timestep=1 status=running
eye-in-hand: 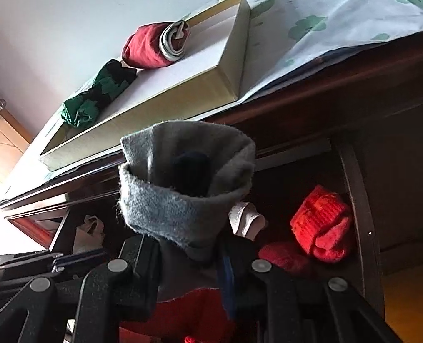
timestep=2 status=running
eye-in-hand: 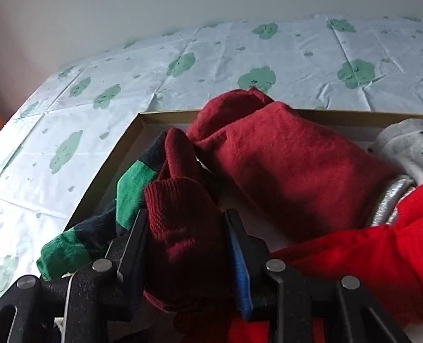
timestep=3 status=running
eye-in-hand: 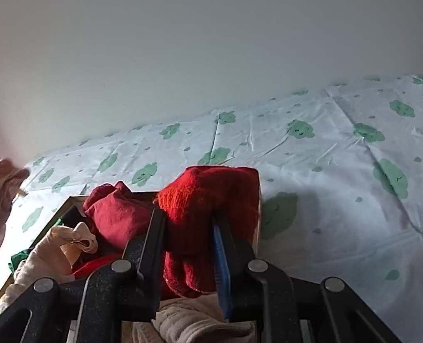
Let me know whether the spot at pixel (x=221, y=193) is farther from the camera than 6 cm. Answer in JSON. {"estimate": true}
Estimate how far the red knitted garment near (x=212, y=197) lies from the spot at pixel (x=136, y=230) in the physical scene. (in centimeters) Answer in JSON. {"estimate_cm": 15.2}
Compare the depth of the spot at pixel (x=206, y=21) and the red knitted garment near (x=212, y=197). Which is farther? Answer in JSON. {"estimate": "spot at pixel (x=206, y=21)"}
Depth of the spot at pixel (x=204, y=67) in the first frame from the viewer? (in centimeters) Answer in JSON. {"estimate_cm": 26.1}
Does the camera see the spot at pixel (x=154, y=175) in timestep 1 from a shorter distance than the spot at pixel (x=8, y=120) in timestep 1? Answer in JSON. {"estimate": true}
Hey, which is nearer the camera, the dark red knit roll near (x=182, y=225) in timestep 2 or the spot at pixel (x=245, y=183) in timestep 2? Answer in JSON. {"estimate": "dark red knit roll near (x=182, y=225) in timestep 2"}
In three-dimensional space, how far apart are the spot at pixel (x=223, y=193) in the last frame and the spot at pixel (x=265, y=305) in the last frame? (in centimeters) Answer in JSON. {"estimate_cm": 6.8}
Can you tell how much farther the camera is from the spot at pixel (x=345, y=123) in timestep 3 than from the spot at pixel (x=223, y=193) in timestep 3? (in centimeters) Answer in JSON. {"estimate_cm": 25.9}
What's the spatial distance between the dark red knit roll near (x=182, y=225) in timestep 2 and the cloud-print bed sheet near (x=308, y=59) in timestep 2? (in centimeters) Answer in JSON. {"estimate_cm": 28.1}
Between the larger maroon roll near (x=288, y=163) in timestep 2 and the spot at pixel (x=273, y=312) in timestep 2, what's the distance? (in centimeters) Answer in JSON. {"estimate_cm": 8.3}
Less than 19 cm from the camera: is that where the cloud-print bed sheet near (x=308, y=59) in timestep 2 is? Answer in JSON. {"estimate": false}
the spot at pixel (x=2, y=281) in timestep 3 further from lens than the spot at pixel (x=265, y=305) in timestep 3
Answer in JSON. {"estimate": true}
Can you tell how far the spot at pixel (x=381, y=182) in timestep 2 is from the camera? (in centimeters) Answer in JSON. {"estimate_cm": 11.3}
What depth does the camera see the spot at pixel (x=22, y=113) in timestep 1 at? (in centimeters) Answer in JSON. {"estimate_cm": 97.6}
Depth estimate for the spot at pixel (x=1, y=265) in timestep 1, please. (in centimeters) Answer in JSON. {"estimate_cm": 17.2}
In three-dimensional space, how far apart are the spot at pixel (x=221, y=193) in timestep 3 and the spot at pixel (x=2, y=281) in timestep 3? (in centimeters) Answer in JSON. {"estimate_cm": 40.2}
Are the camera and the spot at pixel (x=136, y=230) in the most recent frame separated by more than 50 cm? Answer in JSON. {"estimate": false}
